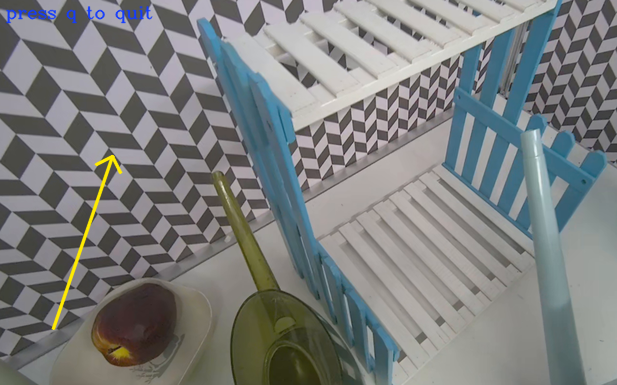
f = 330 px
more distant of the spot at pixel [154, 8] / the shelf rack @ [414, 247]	shelf rack @ [414, 247]
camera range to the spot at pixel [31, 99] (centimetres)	35.2
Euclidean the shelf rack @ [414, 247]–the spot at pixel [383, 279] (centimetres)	7.0
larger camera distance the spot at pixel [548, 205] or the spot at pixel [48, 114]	spot at pixel [48, 114]
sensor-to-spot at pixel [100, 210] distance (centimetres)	43.5
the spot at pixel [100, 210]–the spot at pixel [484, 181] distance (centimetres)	51.3
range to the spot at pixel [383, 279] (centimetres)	42.3
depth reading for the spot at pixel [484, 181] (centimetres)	46.6
